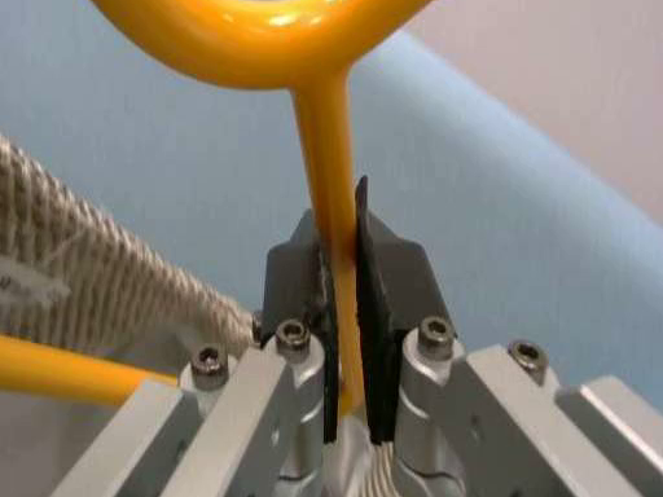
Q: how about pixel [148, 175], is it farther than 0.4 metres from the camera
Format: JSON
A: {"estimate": true}
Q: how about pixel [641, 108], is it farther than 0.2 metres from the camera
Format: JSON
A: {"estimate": true}
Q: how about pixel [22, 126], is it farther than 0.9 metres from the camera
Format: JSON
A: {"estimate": false}
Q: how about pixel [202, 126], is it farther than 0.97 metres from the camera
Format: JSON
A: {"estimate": false}
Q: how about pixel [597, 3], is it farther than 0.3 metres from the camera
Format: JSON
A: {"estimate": true}
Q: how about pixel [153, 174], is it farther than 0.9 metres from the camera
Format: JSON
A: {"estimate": false}
